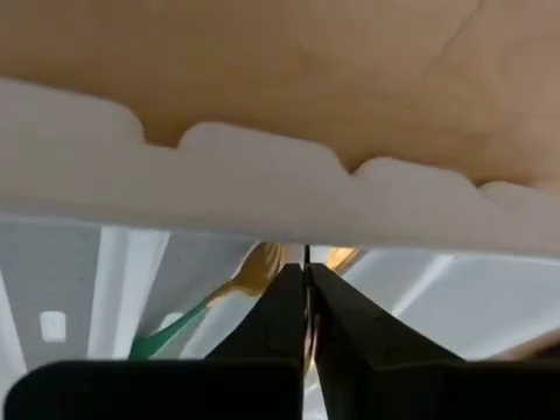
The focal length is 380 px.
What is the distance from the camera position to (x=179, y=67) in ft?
0.30

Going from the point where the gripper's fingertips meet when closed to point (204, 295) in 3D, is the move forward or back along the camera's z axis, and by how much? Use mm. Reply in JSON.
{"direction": "forward", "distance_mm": 68}

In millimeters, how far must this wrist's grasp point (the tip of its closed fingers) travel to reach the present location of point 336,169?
32

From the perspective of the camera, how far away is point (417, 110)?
0.12 metres

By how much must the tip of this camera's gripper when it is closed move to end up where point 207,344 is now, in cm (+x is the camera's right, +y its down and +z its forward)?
(-4.7, 5.7, 10.3)

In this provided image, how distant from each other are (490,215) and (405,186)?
0.101 ft

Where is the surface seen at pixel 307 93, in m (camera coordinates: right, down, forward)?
(0.008, -0.033, 0.108)

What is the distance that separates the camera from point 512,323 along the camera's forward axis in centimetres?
18.3

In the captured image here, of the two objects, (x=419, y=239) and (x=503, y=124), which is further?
(x=503, y=124)

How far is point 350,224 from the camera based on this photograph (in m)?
0.09

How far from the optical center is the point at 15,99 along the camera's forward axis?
79mm

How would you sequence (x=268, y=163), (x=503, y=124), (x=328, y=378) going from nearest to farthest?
(x=328, y=378), (x=268, y=163), (x=503, y=124)

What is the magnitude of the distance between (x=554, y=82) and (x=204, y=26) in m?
0.11

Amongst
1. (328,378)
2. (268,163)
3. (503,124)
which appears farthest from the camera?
(503,124)

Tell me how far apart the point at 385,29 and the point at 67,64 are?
7.8cm

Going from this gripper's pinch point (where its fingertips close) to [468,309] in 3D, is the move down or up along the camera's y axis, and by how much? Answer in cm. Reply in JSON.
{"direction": "down", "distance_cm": 3.2}

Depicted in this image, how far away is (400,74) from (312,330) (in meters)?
0.07

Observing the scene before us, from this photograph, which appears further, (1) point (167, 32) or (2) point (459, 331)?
(2) point (459, 331)

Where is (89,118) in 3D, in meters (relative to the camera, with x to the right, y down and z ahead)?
(-0.043, -0.021, 0.083)

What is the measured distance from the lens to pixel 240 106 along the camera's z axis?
107 millimetres

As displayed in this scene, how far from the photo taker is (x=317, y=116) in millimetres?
115

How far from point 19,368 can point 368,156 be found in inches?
7.98

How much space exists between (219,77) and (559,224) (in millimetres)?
132

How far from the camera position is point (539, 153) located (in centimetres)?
15.5

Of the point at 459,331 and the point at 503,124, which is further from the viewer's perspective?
the point at 459,331

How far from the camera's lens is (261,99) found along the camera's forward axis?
0.11 meters

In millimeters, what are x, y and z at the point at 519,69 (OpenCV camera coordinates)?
(72, -42, 116)
